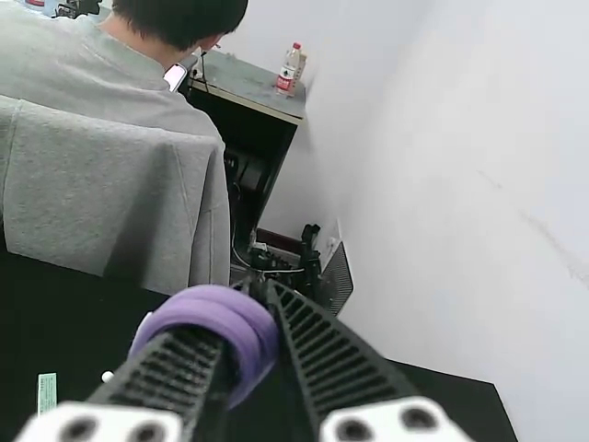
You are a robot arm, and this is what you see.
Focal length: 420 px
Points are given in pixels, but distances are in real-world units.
Give an estimate of the distance between the spot at (553, 138) and the spot at (363, 174). Round it. Just about 89cm.
Give an estimate of the distance between the spot at (542, 307) and the spot at (111, 206). Round it. Just about 64cm.
Give an estimate of the distance between the spot at (146, 161) and the spot at (85, 331). Round it. Just about 24cm.
Can you tell how far the spot at (542, 307) is from the camera? Round it. Its depth is about 62cm.
Estimate how far from the lens the spot at (146, 161) is. Round it. Roughly 59cm.
